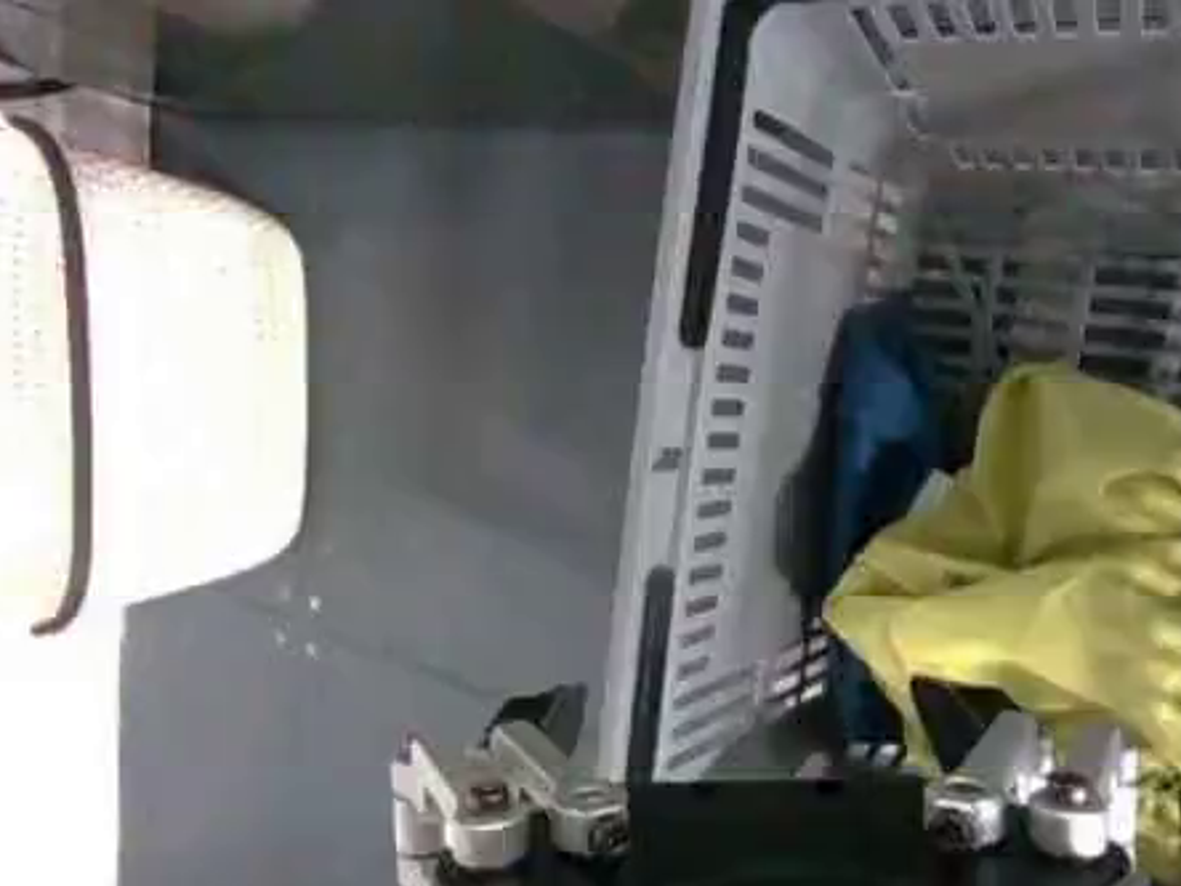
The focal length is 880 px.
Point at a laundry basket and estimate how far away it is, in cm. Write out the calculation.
Position in the image: (91, 403)
Edge pixels: (75, 617), (105, 160)
Apparent size = sqrt((105 - 75)^2 + (617 - 160)^2) = 458 px
Real size: about 28.7 cm
Distance from the camera = focal length * real size / apparent size = 880 * 28.7 / 458 = 55.1 cm
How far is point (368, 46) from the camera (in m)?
0.499
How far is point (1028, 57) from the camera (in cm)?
33.2
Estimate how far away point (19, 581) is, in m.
0.576
